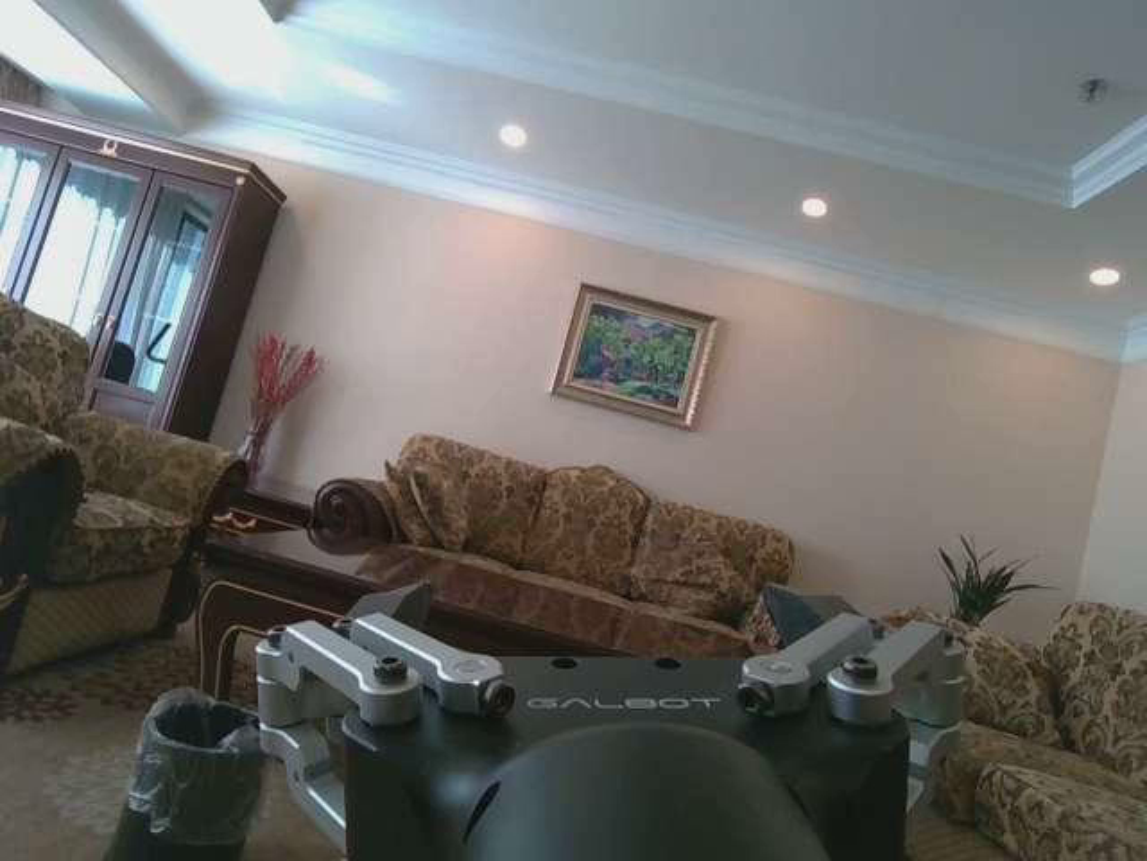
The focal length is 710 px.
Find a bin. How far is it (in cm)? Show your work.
Location: (194, 770)
Opposite edges: (133, 770), (257, 805)
Apparent size = sqrt((257 - 133)^2 + (805 - 770)^2) = 129 px
Real size: about 21.6 cm
Depth = focal length * real size / apparent size = 710 * 21.6 / 129 = 118.9 cm
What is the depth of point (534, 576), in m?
3.30
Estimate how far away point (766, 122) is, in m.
2.96
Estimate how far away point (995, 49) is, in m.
2.36
